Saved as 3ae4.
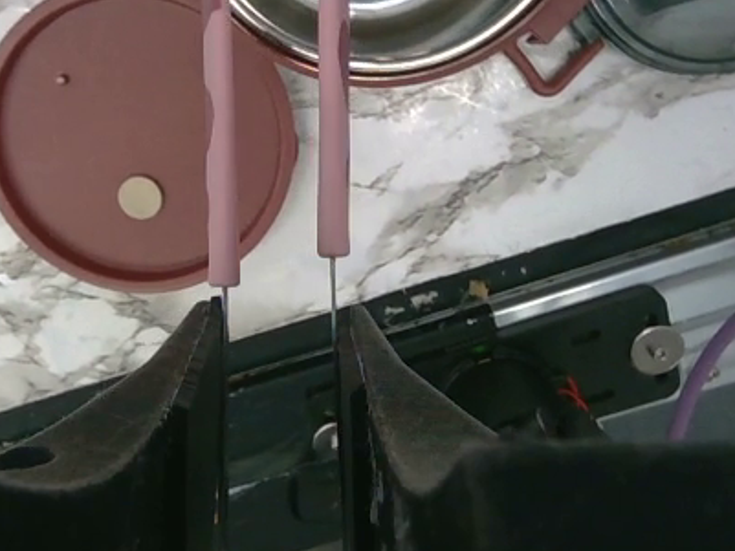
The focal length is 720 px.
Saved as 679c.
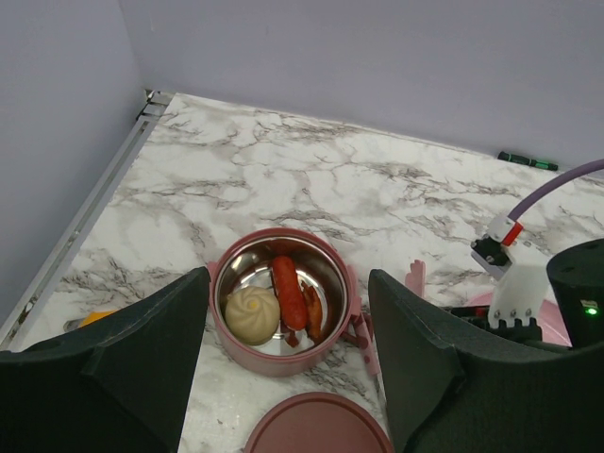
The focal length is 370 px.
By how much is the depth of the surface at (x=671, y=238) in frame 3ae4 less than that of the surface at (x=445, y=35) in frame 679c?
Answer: 4.0 inches.
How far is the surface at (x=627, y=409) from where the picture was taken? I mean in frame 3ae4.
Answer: 16.6 inches.
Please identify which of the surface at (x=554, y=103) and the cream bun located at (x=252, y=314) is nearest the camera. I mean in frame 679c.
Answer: The cream bun located at (x=252, y=314).
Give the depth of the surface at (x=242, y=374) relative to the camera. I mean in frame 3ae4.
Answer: 15.8 inches.
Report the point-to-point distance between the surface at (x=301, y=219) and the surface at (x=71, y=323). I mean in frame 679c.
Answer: 11.5 inches.
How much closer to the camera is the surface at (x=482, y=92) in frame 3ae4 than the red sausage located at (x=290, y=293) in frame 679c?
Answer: 2.4 inches.
